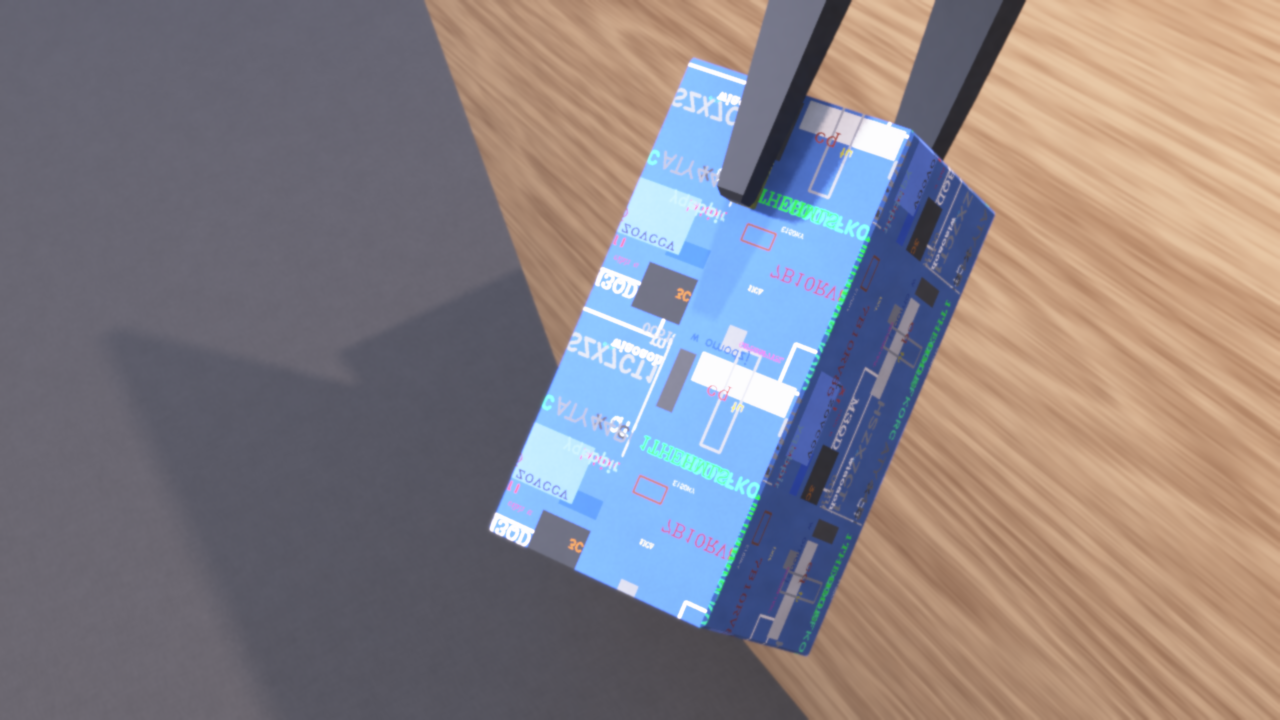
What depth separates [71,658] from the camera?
246.5 centimetres

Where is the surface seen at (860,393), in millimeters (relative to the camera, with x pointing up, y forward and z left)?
(-8, 550, -53)

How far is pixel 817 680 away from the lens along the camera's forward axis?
1.932 m

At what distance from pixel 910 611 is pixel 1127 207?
64.6cm

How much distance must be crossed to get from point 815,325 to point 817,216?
2.6 cm

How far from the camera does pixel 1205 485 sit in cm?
100.8

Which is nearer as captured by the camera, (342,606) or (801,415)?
(801,415)

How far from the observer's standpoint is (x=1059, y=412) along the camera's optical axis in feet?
3.720

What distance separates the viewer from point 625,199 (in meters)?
1.806

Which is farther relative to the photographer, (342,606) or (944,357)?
(342,606)

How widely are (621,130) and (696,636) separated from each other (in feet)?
2.105

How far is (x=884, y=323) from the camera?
547 millimetres

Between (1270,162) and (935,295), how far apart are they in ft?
1.007

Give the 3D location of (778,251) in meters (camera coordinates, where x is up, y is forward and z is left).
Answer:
(0.025, 0.530, -0.032)

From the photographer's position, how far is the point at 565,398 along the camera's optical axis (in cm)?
54.5

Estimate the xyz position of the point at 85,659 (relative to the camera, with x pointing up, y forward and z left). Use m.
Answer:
(-0.321, 2.455, 0.595)

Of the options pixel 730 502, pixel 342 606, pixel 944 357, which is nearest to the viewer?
pixel 730 502

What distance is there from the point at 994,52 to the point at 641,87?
1.011 meters

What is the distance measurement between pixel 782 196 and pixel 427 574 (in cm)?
190.7

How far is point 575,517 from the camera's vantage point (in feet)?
1.763

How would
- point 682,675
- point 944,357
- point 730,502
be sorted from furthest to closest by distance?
point 682,675, point 944,357, point 730,502

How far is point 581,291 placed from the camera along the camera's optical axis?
7.023 feet
